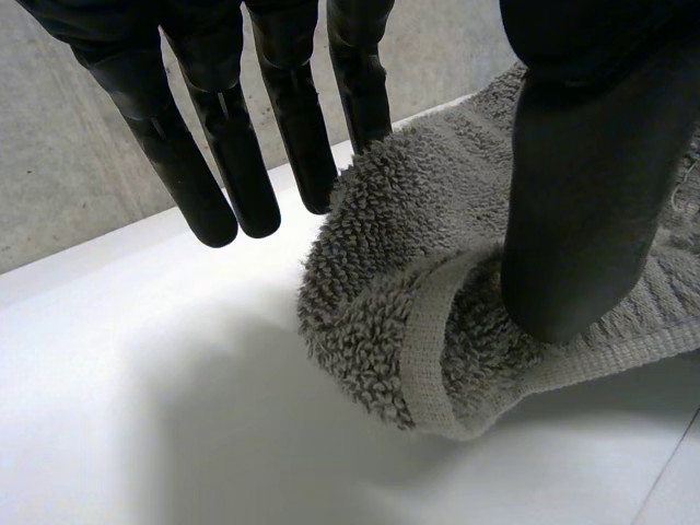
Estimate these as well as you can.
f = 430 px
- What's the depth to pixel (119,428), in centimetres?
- 18.1 cm.
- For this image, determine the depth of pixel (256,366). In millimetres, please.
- 206 mm.
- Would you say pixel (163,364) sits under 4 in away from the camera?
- No.
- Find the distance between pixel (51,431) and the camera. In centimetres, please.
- 18.5 cm.
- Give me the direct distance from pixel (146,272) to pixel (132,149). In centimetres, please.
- 24.8 cm.
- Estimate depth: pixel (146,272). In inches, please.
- 12.7 in.
